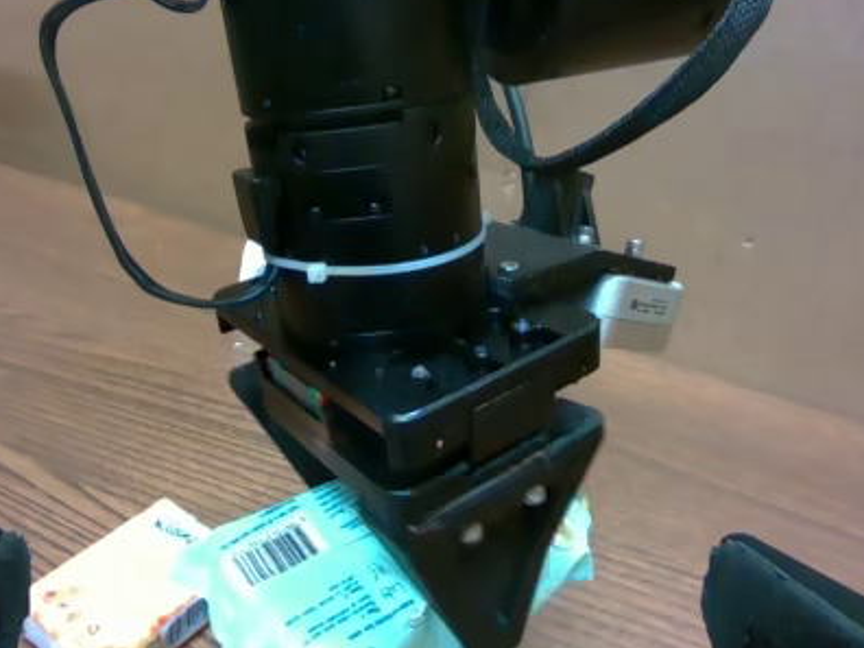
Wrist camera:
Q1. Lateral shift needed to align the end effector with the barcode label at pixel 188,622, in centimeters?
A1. 7.4 centimeters left

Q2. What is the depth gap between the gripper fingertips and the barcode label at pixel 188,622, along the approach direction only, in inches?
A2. 5.3 inches

